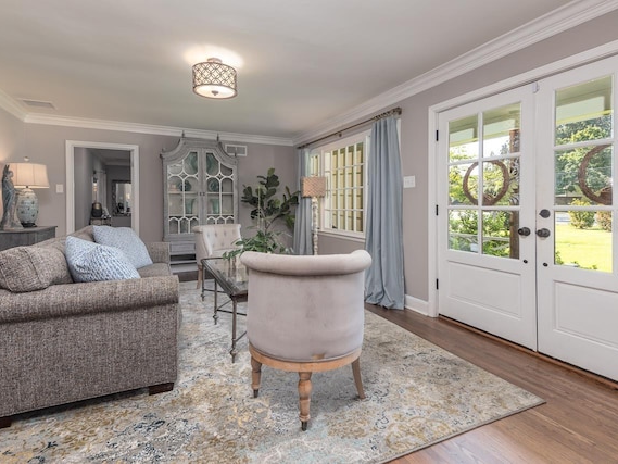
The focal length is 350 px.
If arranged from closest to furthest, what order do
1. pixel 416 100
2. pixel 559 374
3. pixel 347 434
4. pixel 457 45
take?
pixel 347 434, pixel 559 374, pixel 457 45, pixel 416 100

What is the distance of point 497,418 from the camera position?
5.70ft

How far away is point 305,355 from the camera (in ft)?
5.35

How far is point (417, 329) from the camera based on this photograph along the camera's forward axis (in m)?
3.05

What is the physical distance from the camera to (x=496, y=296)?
2.82 metres

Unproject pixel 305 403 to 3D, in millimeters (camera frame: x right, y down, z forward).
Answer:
(-15, 799, 1627)

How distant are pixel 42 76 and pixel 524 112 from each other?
4223 millimetres

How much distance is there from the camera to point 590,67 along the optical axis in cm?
219

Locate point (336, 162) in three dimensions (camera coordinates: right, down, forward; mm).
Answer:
(392, -1004, 5042)

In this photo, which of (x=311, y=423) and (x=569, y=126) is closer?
(x=311, y=423)

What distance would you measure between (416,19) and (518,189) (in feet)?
4.71

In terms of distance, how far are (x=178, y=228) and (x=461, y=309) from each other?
13.4 feet

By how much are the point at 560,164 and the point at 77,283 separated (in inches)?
122

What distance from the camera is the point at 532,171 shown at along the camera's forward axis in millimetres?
2523

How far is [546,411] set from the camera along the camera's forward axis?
1.81 m

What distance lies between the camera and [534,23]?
236cm

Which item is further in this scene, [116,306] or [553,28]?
[553,28]

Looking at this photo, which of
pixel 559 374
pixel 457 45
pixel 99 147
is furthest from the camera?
pixel 99 147

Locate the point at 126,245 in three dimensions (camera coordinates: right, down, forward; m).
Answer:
(-1.67, 0.12, 3.19)

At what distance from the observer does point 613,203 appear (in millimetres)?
2110

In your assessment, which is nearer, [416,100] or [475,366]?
[475,366]

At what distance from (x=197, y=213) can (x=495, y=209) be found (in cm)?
416

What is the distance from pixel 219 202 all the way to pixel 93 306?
13.0ft
